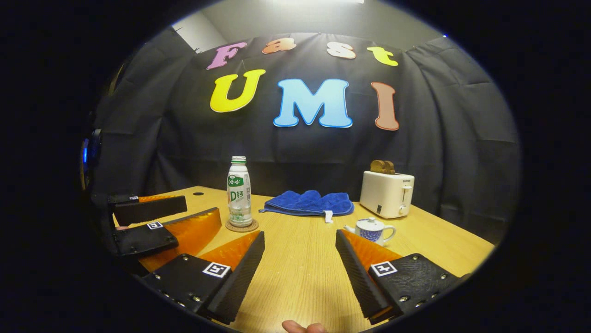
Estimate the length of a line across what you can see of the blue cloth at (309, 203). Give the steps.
Actual span ~ 31.7 cm
Endpoints: (265, 203), (352, 203)
Apparent span = 352 - 265 = 87 px
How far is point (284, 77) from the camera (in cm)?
63.5
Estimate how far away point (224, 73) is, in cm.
63.1
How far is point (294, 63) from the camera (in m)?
0.632
